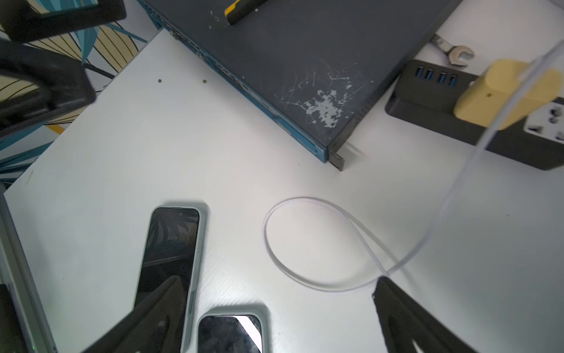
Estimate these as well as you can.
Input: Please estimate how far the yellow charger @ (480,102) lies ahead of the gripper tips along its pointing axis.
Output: around 4.4 in
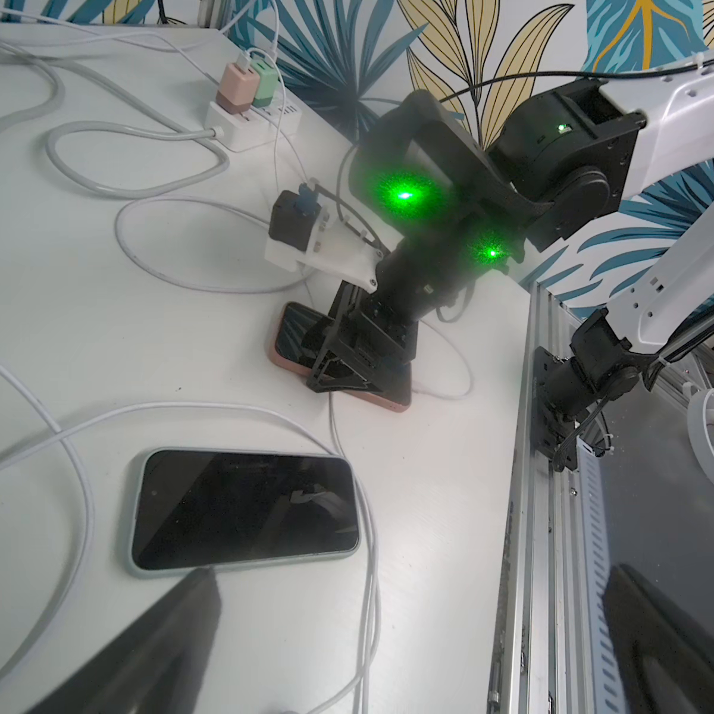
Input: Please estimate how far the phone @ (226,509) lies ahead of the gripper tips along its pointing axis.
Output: around 5.3 in
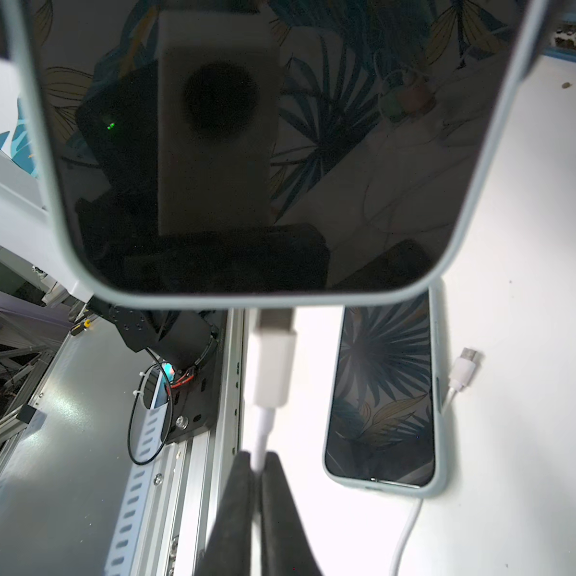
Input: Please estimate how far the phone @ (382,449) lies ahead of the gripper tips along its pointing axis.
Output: around 2.8 in
